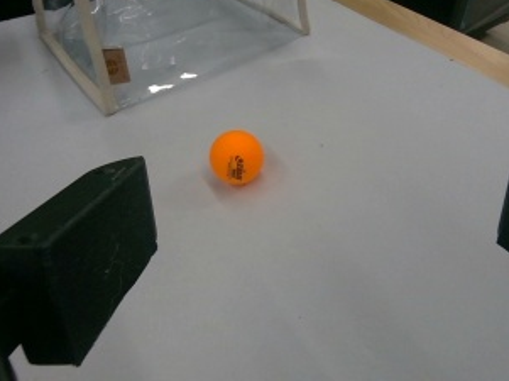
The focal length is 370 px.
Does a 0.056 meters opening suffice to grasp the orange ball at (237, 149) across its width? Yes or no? yes
